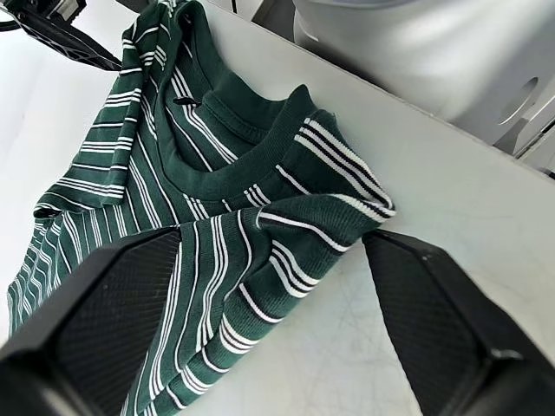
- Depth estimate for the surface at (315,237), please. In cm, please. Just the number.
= 10.2
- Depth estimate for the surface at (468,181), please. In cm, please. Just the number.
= 9.2
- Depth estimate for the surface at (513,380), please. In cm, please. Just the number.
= 4.4
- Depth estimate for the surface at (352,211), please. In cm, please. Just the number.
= 9.5
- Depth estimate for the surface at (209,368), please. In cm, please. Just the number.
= 13.7
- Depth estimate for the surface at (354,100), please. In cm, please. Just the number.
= 11.9
